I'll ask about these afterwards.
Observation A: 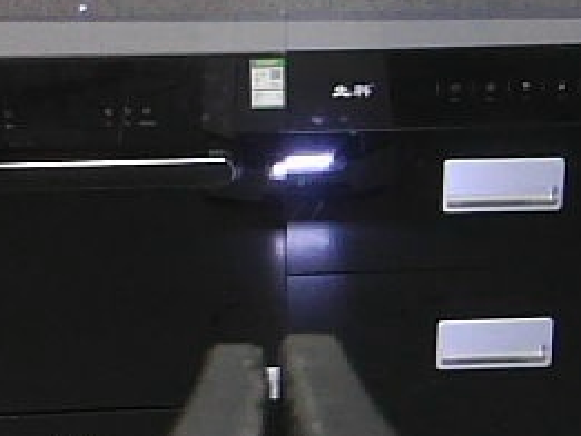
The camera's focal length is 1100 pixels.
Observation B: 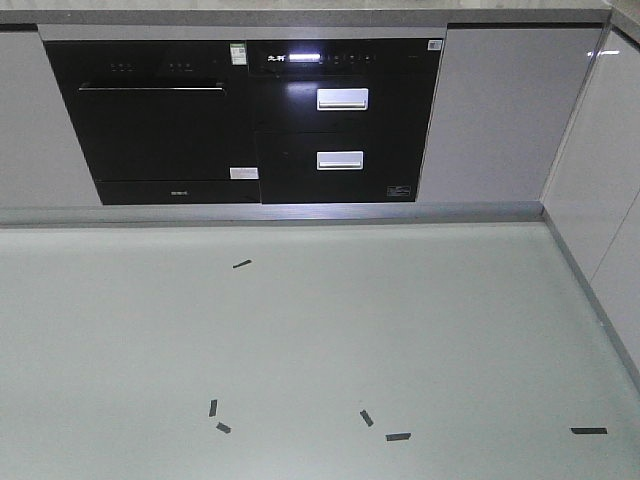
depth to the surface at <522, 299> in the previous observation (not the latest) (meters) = 1.54
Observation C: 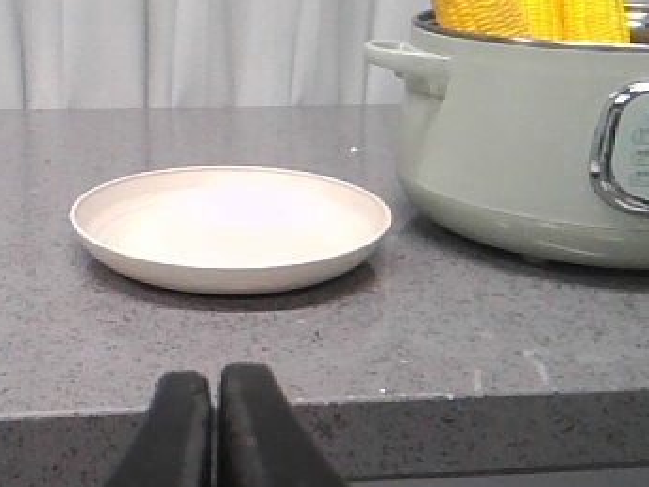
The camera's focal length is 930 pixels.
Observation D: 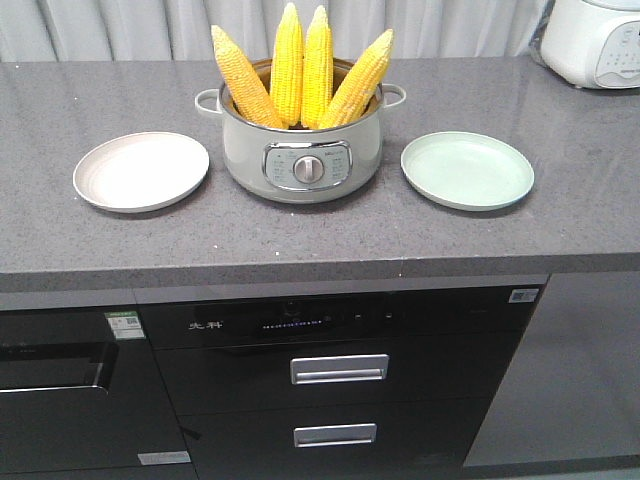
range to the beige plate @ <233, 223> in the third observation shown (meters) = 0.61
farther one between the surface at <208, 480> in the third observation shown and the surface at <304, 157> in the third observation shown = surface at <304, 157> in the third observation shown
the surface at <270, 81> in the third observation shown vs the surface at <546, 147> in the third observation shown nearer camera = surface at <546, 147> in the third observation shown
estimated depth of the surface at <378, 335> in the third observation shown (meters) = 0.48
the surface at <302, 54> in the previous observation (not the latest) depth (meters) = 1.00
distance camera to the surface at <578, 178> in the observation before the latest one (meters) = 0.53
